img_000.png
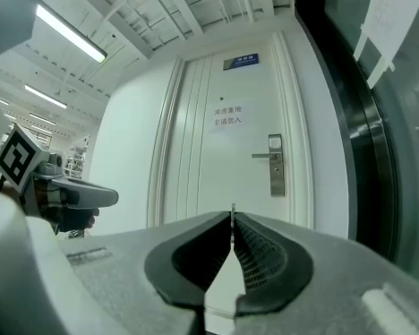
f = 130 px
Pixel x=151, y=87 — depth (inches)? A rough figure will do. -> around 50in
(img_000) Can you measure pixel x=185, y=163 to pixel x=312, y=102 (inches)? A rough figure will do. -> around 35in
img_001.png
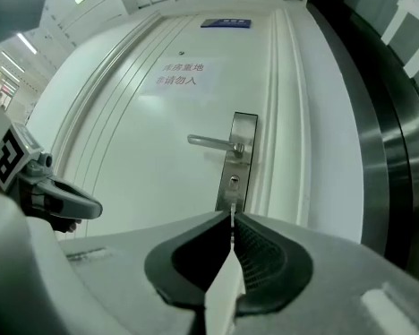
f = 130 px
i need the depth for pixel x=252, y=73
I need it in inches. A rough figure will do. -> around 16in
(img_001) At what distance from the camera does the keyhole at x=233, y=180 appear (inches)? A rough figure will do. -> around 13in
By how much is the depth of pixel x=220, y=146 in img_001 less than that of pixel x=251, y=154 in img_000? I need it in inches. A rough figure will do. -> 15in
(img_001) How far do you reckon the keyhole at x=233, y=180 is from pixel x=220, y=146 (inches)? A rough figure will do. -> around 4in
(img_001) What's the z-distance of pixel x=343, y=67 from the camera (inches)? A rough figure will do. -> around 11in
